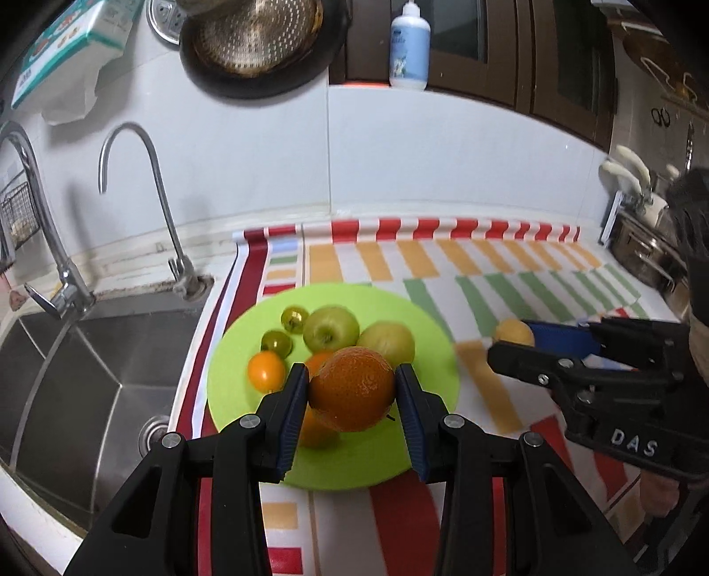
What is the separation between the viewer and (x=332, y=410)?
0.102 metres

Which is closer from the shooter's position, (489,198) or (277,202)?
(277,202)

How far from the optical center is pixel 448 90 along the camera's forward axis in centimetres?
35.2

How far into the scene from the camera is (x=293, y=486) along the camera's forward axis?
148 millimetres

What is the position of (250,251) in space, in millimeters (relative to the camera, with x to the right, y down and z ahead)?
(-164, -81, 415)

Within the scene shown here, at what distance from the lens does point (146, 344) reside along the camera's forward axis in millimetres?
284

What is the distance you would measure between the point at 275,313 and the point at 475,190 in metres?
0.389

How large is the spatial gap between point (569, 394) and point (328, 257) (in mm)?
356

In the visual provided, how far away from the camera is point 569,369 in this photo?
8.3 cm

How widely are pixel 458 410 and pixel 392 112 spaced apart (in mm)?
385

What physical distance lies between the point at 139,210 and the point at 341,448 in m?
0.473

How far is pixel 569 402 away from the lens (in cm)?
7.5

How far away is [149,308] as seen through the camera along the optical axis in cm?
33.6

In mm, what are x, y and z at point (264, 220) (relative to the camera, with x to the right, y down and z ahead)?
(-137, -128, 403)

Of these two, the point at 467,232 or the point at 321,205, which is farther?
the point at 467,232

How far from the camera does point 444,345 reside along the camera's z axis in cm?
24.1

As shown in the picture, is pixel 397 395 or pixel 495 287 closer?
pixel 397 395

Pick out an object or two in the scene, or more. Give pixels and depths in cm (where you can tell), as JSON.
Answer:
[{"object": "bottle", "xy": [409, 44]}, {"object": "steel sink", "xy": [66, 354]}, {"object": "green plate", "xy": [411, 310], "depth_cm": 27.8}, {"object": "striped cloth", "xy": [487, 275], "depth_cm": 36.4}, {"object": "green apple", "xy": [330, 328], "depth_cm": 22.4}, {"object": "pale green fruit", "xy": [390, 339], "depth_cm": 20.9}]
